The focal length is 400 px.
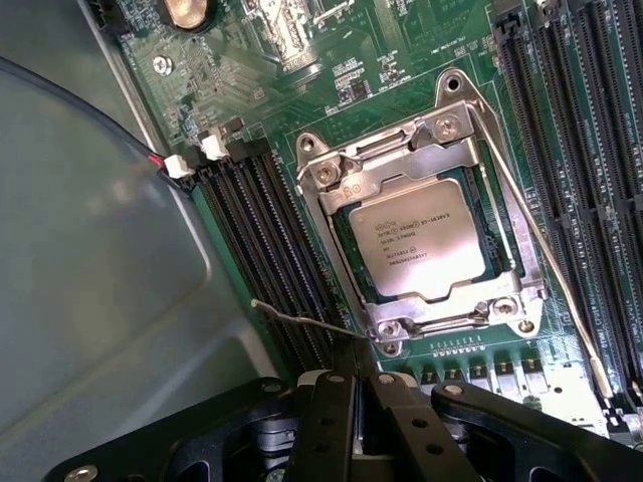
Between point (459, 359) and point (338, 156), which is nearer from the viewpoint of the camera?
point (338, 156)

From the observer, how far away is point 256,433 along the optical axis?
0.324ft

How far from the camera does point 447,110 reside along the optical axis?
13.1cm

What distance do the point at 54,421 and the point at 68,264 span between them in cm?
4.7

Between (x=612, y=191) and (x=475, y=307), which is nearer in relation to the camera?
(x=612, y=191)

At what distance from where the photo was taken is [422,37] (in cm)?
13.1

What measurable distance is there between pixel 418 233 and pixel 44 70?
5.71 inches

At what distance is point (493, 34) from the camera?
12.3 cm

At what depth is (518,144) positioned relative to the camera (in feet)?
0.429

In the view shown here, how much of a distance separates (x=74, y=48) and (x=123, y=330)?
10.9 cm

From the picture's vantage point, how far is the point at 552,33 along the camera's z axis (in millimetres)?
115

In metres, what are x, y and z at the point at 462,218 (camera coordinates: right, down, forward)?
(0.050, -0.010, 0.140)

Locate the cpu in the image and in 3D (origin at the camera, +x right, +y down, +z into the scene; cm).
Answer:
(422, 239), at (3.8, -0.2, 14.7)

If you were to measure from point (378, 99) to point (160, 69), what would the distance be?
0.307ft

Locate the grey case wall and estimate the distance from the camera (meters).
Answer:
(90, 251), 0.135 meters

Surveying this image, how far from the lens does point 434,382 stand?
171 millimetres

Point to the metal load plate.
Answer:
(338,171)

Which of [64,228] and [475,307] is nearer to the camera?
[64,228]

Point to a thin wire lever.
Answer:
(301, 319)

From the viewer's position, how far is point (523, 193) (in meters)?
0.136

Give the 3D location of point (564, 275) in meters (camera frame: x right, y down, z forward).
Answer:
(0.087, 0.011, 0.140)
